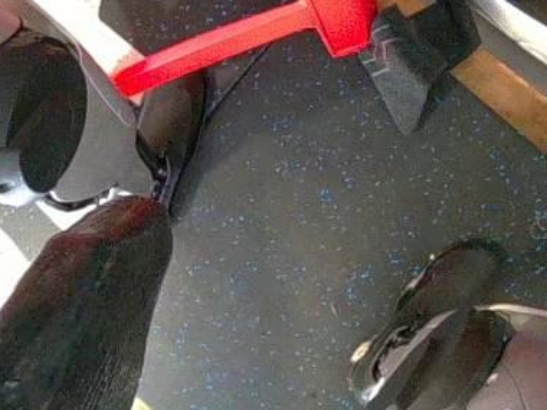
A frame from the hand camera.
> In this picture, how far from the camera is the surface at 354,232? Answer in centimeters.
Roughly 60.6 cm.
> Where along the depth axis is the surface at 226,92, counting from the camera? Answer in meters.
Close to 0.615 m.
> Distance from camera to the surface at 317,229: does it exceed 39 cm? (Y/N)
Y
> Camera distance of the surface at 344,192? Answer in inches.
Estimated at 23.8 in.
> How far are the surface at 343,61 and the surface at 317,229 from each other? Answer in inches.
approx 6.9 in
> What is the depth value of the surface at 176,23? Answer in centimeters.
The surface at 176,23 sits about 61.9 cm away.
